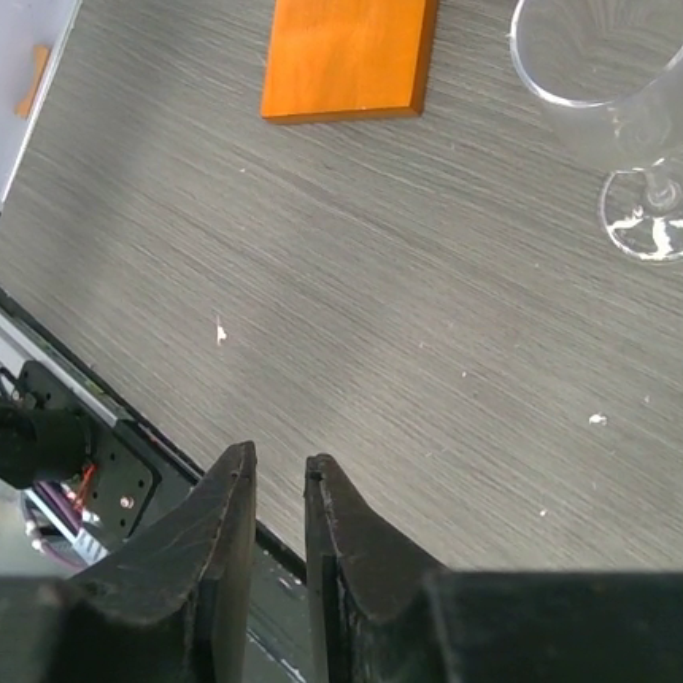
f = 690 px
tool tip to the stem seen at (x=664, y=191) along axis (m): 0.24
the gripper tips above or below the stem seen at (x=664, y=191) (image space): below
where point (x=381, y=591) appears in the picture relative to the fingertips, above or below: below
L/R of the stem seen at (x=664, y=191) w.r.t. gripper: right
